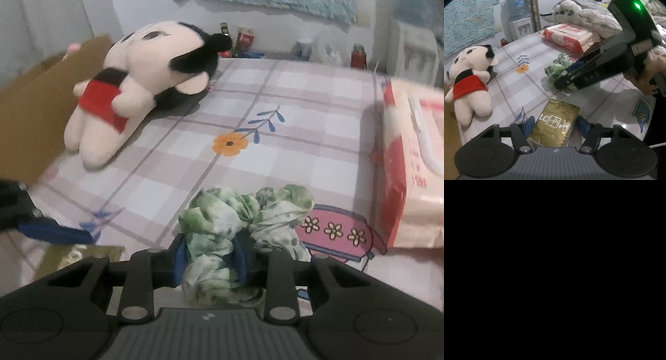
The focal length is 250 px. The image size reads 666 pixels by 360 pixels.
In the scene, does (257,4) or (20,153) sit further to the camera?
(257,4)

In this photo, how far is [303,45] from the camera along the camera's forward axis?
134.8 cm

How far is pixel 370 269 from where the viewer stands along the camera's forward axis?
14.9 cm

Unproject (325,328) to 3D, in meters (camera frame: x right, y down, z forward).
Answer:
(0.026, 0.036, 0.050)

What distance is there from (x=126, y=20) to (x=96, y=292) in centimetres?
163.3

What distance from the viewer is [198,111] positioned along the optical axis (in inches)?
12.24

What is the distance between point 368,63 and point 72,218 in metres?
1.636

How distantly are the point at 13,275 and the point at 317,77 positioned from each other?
1.520ft

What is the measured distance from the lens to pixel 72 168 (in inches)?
11.25

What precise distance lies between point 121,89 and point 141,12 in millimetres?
1498

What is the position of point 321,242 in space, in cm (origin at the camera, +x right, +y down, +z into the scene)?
(7.4, 4.6, 17.1)

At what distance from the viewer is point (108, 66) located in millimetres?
260

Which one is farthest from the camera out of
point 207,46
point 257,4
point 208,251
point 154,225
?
point 257,4

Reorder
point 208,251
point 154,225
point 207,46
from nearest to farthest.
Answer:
point 208,251 < point 154,225 < point 207,46

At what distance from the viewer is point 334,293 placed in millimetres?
63

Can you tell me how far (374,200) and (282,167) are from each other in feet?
0.293

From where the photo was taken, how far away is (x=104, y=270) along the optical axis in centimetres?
7.7

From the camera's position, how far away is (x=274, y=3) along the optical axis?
1251mm

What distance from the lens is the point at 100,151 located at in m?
0.243

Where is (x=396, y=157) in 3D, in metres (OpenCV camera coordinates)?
(0.126, -0.018, 0.150)

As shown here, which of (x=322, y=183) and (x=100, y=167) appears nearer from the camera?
(x=322, y=183)

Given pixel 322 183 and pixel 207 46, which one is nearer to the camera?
pixel 322 183

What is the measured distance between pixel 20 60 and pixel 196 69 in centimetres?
179.2
